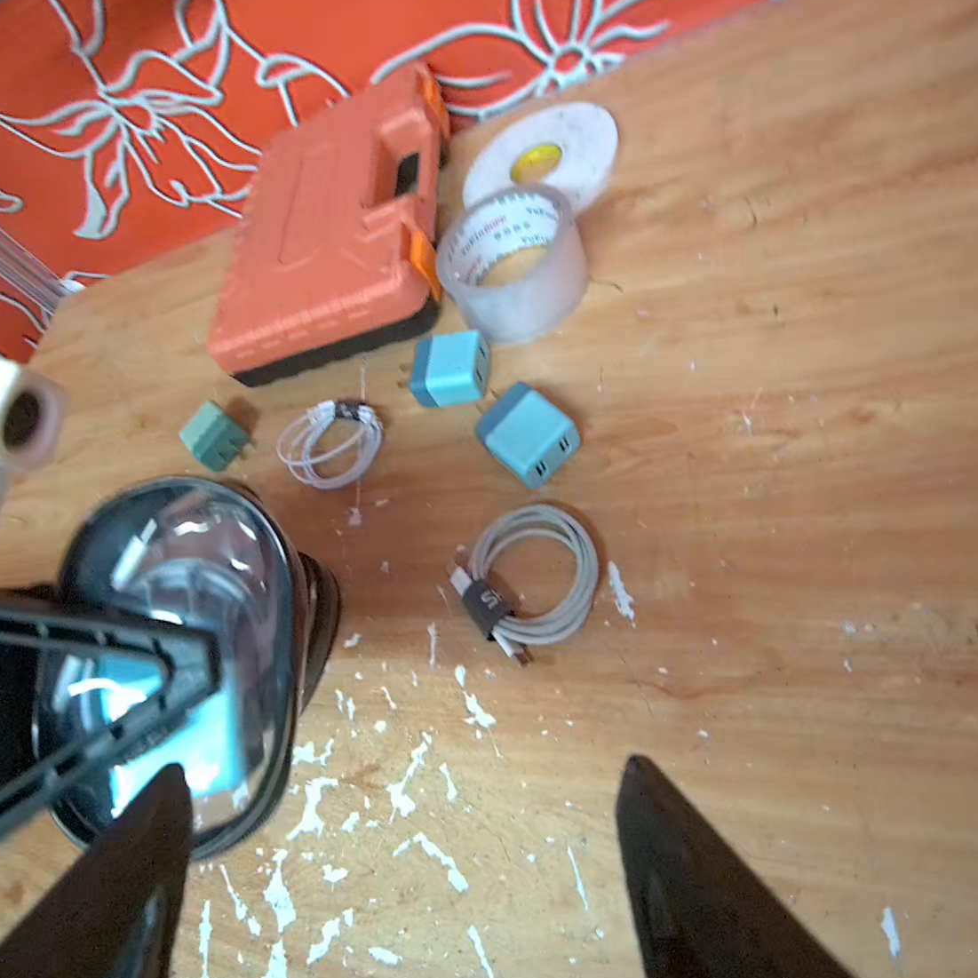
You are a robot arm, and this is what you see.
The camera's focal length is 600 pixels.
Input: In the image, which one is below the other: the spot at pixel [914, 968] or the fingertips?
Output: the spot at pixel [914, 968]
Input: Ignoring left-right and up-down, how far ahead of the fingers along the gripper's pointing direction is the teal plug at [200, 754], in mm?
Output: 53 millimeters
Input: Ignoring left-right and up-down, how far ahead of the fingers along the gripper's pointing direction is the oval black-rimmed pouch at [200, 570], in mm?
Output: 92 millimeters
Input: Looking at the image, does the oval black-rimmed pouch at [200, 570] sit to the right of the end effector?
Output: nope
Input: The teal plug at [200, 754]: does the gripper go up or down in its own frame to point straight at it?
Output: down
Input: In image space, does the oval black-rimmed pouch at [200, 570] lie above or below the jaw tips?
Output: above
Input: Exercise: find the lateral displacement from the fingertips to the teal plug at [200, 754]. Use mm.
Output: 60 millimeters left
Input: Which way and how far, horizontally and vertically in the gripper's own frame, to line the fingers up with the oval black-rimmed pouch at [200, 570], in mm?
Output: 68 millimeters left / 29 millimeters down
